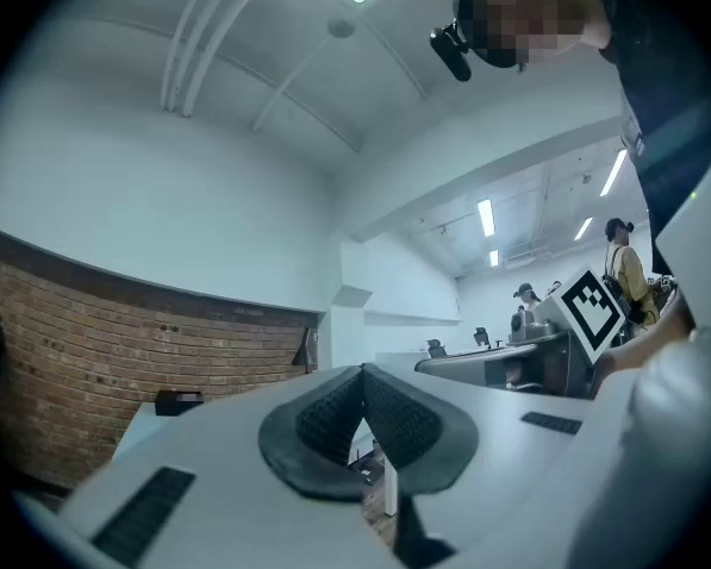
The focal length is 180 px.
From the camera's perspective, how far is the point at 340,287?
1.469 meters

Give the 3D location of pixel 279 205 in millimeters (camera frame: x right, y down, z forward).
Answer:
(-661, -680, 1412)

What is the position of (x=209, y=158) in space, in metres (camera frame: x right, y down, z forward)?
(-1.129, -0.948, 0.976)

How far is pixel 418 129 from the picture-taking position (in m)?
1.311

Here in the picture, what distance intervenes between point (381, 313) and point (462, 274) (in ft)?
14.539

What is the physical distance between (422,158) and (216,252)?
1.690 meters

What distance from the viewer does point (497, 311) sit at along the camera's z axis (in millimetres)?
4467

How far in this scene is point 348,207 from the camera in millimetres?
1759

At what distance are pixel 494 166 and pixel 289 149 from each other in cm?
196.9

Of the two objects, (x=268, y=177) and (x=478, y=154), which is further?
(x=268, y=177)

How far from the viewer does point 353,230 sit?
5.412ft

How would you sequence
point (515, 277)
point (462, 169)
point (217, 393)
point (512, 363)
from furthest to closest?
1. point (515, 277)
2. point (462, 169)
3. point (217, 393)
4. point (512, 363)

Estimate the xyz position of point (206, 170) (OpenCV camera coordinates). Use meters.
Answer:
(-1.099, -0.822, 0.961)

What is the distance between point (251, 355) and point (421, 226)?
313.0 centimetres

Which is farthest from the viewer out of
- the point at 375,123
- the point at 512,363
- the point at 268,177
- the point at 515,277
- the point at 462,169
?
the point at 515,277

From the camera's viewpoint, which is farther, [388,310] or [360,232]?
[388,310]

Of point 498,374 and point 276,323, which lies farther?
point 276,323

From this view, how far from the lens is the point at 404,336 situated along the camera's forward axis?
8.641 feet

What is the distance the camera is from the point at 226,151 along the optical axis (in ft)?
3.595

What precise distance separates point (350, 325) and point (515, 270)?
5.588 meters

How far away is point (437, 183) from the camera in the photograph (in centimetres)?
114.2

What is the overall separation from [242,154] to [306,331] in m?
1.601

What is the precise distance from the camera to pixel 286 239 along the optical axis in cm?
140.0
